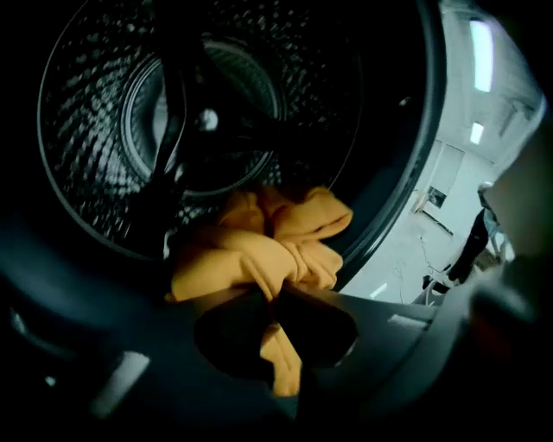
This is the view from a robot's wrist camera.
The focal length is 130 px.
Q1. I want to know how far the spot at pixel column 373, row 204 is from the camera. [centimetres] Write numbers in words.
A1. thirteen centimetres

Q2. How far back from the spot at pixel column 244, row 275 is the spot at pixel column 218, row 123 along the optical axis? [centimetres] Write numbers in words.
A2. twenty-five centimetres

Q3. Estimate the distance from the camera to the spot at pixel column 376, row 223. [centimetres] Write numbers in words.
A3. fourteen centimetres

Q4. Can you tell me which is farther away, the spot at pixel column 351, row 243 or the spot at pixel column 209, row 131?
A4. the spot at pixel column 209, row 131

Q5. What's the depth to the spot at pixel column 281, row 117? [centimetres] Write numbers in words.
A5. thirty-eight centimetres

